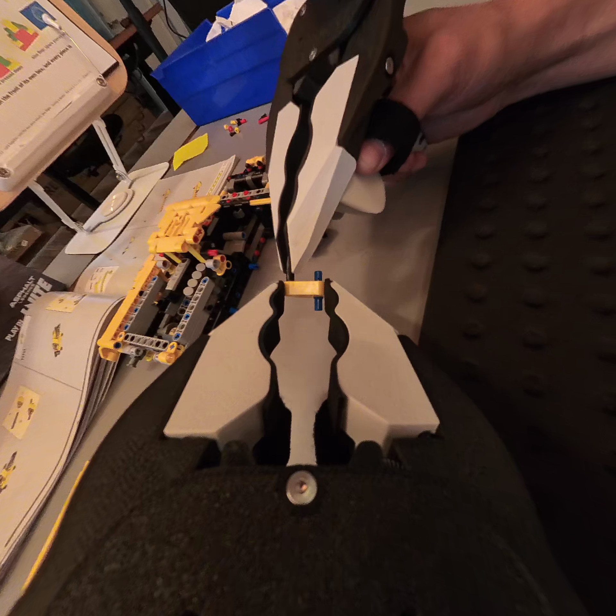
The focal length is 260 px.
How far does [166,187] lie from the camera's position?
1.474 feet

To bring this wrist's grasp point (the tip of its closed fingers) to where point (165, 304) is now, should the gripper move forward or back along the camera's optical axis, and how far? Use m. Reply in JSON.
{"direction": "forward", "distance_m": 0.090}

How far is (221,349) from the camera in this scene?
0.09 meters

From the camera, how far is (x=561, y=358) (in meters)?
0.11

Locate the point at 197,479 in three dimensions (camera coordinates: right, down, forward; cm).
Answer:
(-2.2, 3.4, 5.1)

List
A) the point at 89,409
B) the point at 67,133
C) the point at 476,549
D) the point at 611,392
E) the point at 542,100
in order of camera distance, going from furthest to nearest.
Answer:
1. the point at 67,133
2. the point at 89,409
3. the point at 542,100
4. the point at 611,392
5. the point at 476,549

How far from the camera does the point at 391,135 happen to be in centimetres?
13.0

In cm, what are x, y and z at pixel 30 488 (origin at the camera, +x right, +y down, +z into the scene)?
(-24.2, 15.8, 22.6)

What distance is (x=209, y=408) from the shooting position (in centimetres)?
6.8

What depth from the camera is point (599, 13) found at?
142 millimetres

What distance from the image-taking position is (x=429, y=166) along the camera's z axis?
0.744ft

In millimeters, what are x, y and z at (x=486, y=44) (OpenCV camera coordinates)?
(92, -136, 133)

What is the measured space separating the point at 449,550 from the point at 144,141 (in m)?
3.96

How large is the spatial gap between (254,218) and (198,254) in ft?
0.29

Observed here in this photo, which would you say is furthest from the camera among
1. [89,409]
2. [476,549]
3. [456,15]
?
[89,409]

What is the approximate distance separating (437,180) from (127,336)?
0.944ft

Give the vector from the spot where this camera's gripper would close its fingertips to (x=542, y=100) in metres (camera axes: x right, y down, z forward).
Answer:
(0.168, -0.134, 0.033)

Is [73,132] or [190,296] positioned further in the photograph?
[73,132]

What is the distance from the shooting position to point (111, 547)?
0.139 ft

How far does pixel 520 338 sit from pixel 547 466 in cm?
5.2

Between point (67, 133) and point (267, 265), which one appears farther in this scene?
point (67, 133)

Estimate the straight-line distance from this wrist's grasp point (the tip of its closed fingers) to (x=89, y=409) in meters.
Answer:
0.25

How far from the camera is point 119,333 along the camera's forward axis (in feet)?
0.71

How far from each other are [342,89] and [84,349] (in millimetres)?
301

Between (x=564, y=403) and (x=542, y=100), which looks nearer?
(x=564, y=403)

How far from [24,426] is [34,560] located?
139 millimetres

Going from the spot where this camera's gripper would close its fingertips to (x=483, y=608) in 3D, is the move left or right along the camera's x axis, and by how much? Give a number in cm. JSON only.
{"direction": "right", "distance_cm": 2.5}
